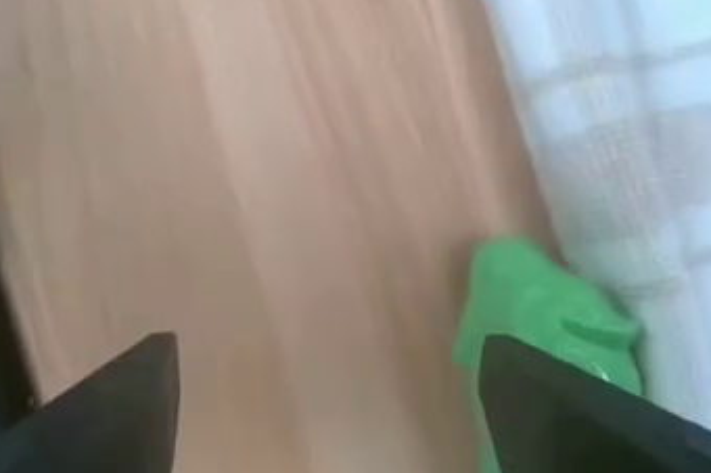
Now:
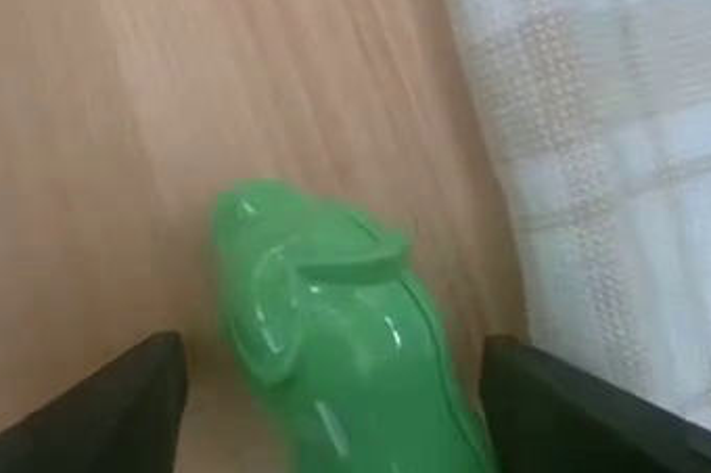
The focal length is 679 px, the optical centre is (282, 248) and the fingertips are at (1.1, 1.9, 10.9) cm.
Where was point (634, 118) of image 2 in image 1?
[678, 209]
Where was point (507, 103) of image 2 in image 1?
[576, 193]
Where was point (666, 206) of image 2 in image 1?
[703, 285]
